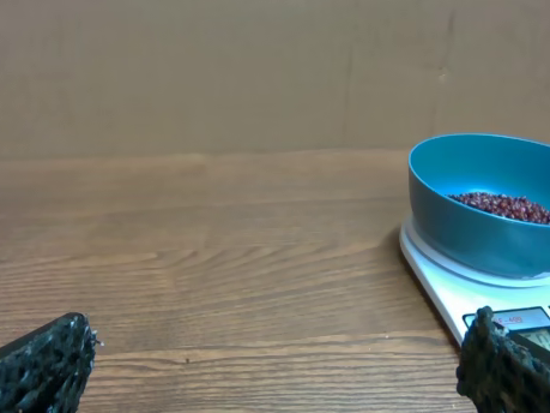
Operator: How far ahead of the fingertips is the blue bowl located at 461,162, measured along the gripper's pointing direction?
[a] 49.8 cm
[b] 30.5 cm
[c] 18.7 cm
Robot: b
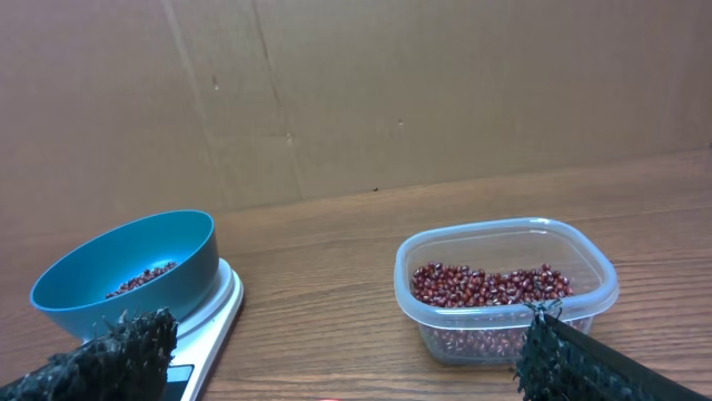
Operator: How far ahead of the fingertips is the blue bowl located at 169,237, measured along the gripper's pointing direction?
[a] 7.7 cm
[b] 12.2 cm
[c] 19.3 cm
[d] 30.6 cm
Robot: d
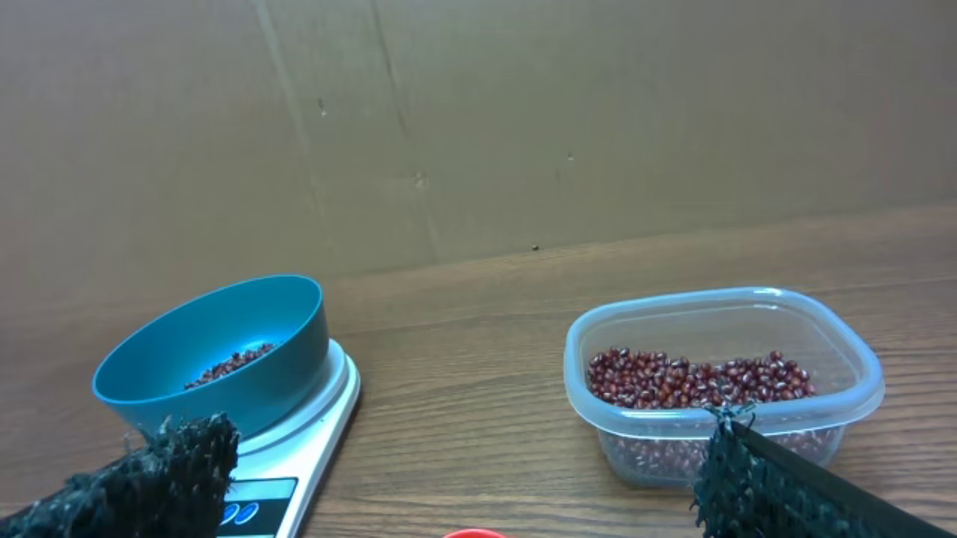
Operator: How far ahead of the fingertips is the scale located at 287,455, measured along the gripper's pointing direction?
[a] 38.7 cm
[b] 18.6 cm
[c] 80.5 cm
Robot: b
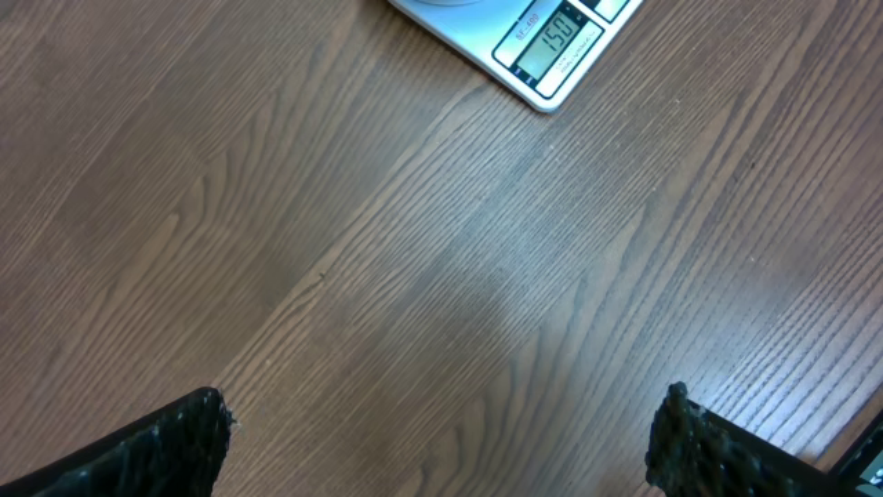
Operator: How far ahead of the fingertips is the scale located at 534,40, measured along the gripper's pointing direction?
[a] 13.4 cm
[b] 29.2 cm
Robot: b
